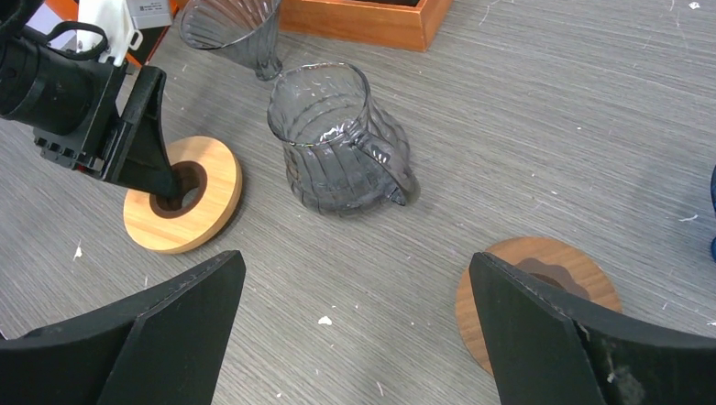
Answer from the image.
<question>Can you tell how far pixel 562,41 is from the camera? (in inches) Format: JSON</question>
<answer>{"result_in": 14.5}</answer>
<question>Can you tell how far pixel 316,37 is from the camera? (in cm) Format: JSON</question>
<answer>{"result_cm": 45.6}</answer>
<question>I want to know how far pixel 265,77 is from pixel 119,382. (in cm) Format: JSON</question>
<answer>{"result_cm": 41.2}</answer>
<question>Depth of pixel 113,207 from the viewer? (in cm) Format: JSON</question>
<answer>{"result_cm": 41.9}</answer>
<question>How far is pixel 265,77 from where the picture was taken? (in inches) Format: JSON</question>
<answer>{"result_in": 17.5}</answer>
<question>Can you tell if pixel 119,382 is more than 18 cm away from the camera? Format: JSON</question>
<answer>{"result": false}</answer>
